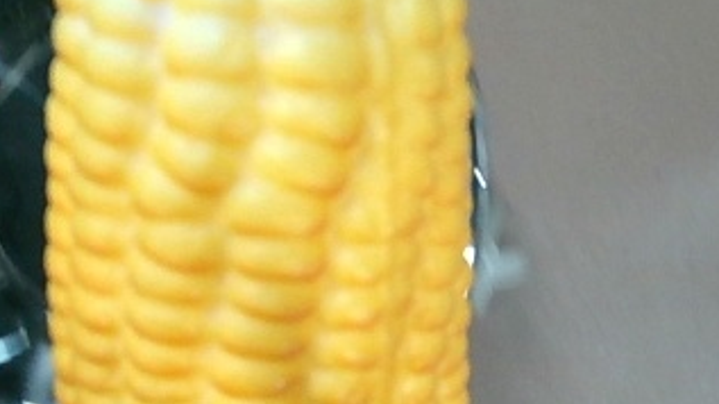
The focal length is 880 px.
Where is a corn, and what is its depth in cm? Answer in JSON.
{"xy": [259, 103], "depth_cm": 7.8}
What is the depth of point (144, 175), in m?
0.081
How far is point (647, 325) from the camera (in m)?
0.362
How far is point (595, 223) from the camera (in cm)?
35.6
